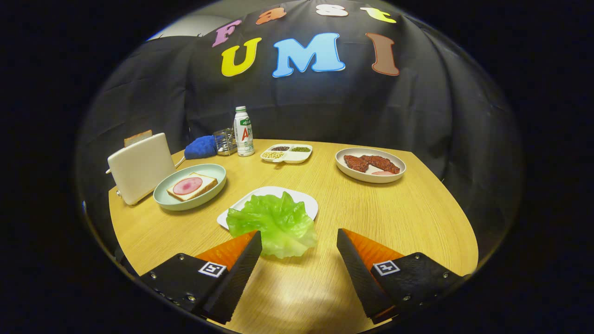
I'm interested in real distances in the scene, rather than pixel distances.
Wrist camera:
What's the distance between point (x=208, y=85) and point (x=217, y=112)? Tell me briefly.

I'd say 12.1 inches.

Identify whichever of point (x=392, y=80) and point (x=208, y=85) lies farther from the camera. Tell me briefly.

My answer is point (x=208, y=85).

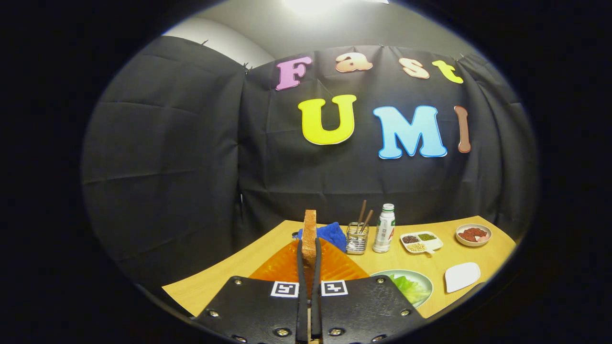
What's the distance between point (x=227, y=85) and point (x=298, y=123)? Tell me briefly.

I'd say 25.9 inches.

Identify whichever of point (x=292, y=272) and point (x=186, y=131) lies farther from the camera. Tell me briefly.

My answer is point (x=186, y=131).

